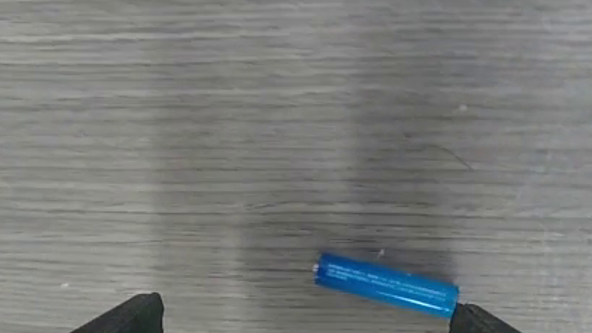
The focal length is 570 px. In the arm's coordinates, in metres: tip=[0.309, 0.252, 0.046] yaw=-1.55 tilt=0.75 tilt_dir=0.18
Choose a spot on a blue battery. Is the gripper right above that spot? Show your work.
Blue battery: pixel (346, 275)
Where the gripper would land: (320, 291)
Gap right in the image ~ 0.009 m
Gap up in the image ~ 0.007 m
Image right, in the arm's axes = (cos(yaw), sin(yaw)) = (cos(-1.55), sin(-1.55)) = (0.021, -1.000)
Image up, in the arm's axes = (-sin(yaw), cos(yaw)) = (1.000, 0.021)
Move = gap right * image right + gap up * image up = 0.009 * (0.021, -1.000) + 0.007 * (1.000, 0.021) = (0.007, -0.009) m
New position = tip + move = (0.309, 0.252) + (0.007, -0.009) = (0.316, 0.243) m
Length of the move = sqrt(0.007**2 + (-0.009)**2) = 0.011 m
Lined up (within 0.02 m)? 0.011 < 0.02, so yes
